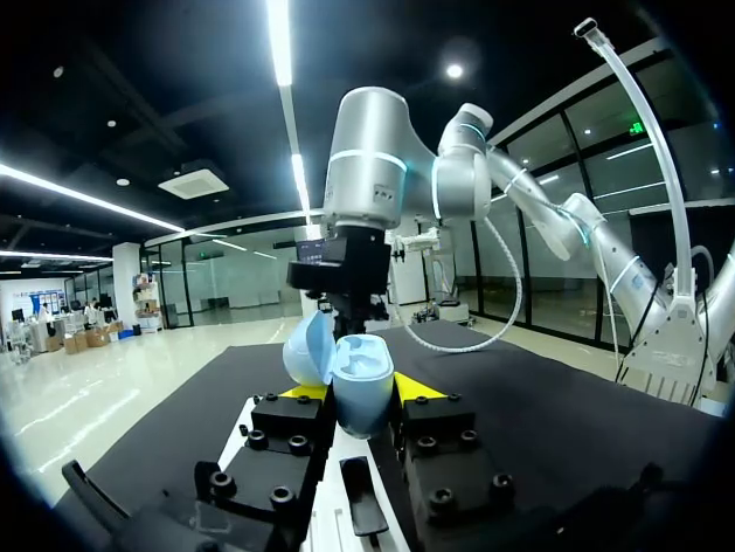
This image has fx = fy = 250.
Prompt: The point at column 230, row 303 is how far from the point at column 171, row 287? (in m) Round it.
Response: 1.7 m

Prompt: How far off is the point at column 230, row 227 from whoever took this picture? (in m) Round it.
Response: 4.7 m

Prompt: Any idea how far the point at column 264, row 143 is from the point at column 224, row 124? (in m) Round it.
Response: 0.7 m

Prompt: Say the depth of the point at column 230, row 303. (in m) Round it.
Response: 4.5 m

